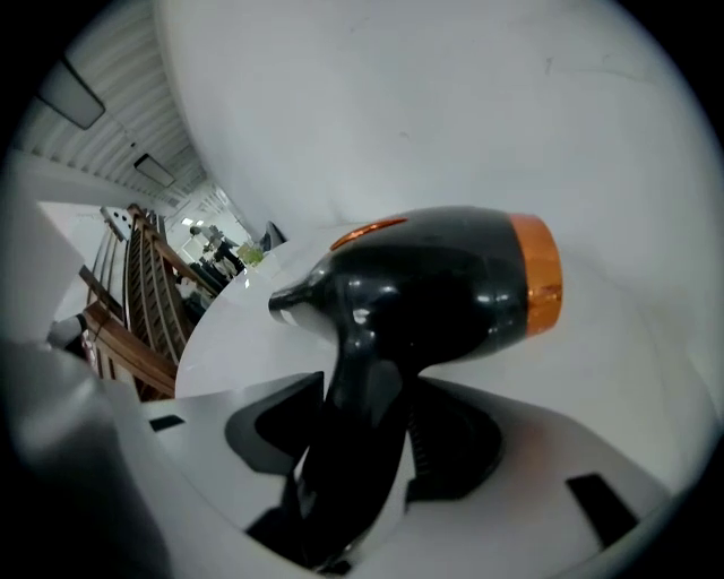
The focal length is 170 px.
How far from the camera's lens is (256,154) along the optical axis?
0.433 meters

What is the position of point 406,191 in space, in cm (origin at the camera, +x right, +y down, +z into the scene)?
(6.0, -13.4, 21.6)

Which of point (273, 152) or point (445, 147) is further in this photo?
point (273, 152)

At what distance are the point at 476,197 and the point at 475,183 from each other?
0.051 ft

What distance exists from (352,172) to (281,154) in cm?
25.9

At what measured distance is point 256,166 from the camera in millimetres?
511

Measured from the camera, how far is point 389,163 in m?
0.198

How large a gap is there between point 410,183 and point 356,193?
0.118 metres

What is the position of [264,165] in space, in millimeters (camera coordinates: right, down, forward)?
(-337, -416, 459)

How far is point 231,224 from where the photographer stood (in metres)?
4.469

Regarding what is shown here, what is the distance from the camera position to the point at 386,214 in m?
0.278

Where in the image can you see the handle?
(355, 418)

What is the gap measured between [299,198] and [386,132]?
0.388 meters

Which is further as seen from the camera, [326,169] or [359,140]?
[326,169]

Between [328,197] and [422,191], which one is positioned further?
[328,197]

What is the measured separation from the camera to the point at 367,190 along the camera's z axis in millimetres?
266

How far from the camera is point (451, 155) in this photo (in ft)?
0.458

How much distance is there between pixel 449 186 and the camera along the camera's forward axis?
0.551ft
